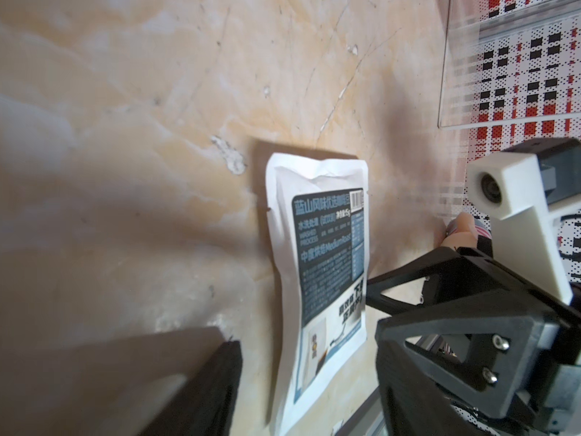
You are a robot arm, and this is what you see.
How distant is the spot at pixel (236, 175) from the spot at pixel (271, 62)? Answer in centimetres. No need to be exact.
5 centimetres
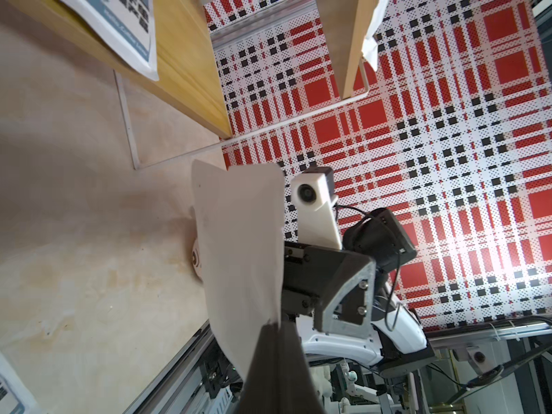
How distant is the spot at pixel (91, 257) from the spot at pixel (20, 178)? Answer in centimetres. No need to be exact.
10 centimetres
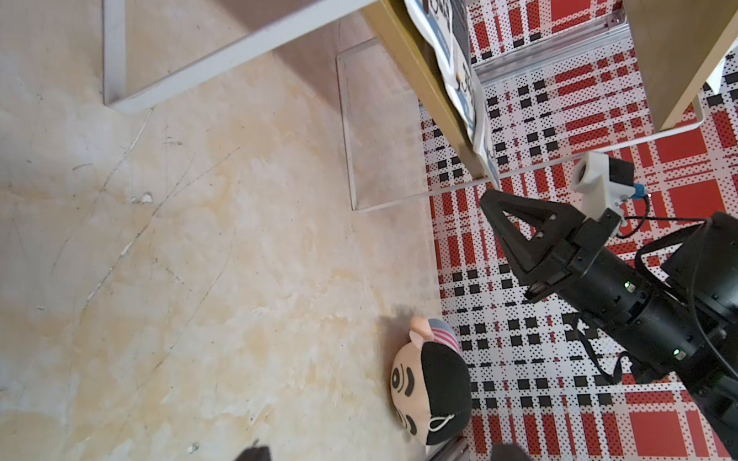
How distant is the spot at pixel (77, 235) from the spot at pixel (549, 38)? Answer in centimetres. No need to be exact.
90 centimetres
